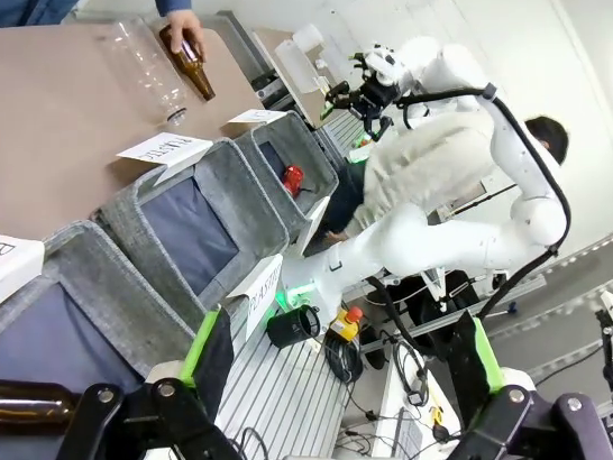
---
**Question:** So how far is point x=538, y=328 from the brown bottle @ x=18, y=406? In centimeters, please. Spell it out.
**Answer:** three hundred fifty-six centimetres

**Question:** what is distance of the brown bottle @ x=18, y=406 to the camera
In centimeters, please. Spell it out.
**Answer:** twenty-eight centimetres

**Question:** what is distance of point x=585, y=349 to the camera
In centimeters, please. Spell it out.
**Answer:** two hundred fifty-one centimetres

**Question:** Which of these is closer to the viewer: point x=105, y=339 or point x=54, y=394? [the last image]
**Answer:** point x=54, y=394

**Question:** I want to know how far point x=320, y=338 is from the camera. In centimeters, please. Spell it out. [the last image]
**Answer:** one hundred seven centimetres

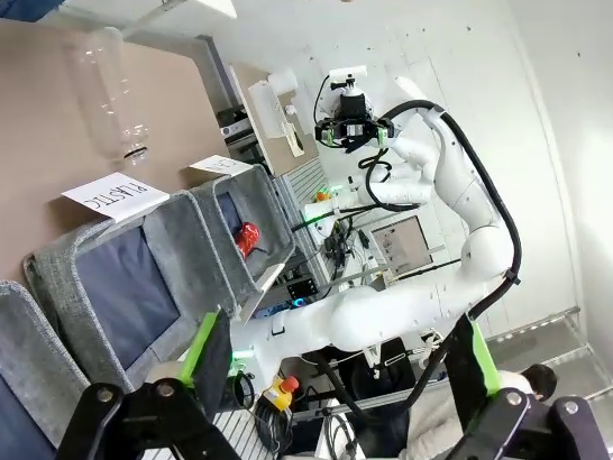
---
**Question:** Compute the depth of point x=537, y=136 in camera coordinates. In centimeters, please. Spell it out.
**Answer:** two hundred eighty-nine centimetres

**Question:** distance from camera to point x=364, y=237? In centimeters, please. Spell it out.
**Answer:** two hundred seventy-six centimetres

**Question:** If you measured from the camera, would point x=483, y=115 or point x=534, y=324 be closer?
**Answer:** point x=483, y=115

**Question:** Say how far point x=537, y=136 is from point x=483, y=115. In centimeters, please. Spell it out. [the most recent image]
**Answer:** fifty centimetres

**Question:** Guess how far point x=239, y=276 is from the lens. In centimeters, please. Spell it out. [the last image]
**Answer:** seventy-four centimetres

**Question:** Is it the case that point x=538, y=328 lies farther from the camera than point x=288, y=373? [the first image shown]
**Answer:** yes

